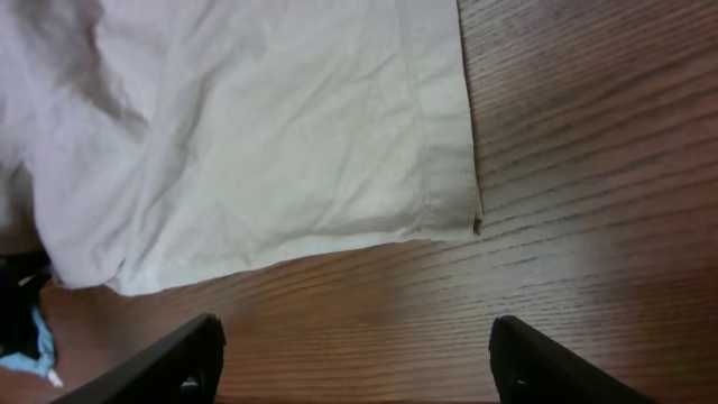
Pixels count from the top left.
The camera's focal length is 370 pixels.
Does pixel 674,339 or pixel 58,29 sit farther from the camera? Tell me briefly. That's pixel 58,29.
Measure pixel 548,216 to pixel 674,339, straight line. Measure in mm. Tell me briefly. approx 97 mm
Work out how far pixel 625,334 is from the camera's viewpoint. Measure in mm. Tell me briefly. 207 mm or so.
